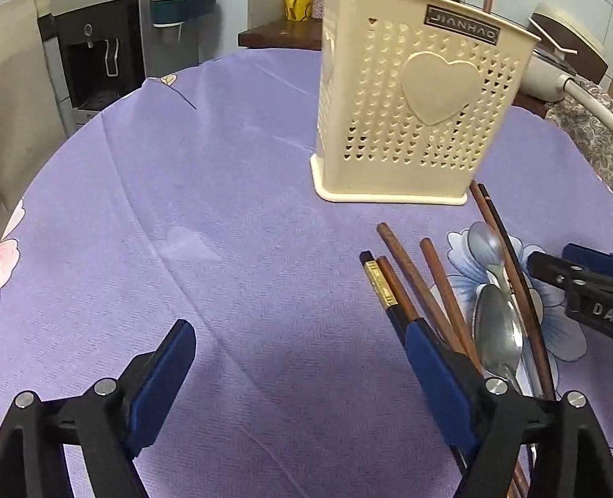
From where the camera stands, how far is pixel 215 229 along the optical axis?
0.667ft

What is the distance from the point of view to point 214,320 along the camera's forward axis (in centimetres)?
16.1

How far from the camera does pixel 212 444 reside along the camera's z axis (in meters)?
0.119

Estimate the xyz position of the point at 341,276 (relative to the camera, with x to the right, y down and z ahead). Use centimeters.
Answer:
(2.1, 1.7, 18.8)

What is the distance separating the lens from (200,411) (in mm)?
129

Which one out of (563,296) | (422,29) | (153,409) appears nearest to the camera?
(153,409)

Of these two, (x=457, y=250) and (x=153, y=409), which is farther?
(x=457, y=250)

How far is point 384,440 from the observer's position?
127 millimetres

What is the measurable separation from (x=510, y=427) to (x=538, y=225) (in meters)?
0.257

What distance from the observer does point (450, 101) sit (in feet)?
0.559

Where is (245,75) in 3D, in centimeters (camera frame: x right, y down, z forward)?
(-8.4, -24.0, 38.4)

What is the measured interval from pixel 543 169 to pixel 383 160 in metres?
0.263

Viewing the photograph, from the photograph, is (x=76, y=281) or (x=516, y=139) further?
(x=516, y=139)

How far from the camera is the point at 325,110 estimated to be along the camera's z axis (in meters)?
0.199

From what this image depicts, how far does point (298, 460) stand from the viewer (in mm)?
119

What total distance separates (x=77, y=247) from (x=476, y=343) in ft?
0.875

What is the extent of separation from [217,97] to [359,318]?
1.009ft

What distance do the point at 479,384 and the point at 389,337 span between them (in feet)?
0.308

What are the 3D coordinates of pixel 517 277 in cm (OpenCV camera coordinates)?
(15.4, 2.2, 19.1)

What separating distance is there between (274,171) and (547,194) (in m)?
0.292

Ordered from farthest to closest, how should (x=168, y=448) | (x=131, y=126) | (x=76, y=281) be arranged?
(x=131, y=126) → (x=76, y=281) → (x=168, y=448)

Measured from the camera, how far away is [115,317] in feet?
0.505

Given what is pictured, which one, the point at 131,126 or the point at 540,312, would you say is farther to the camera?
the point at 131,126
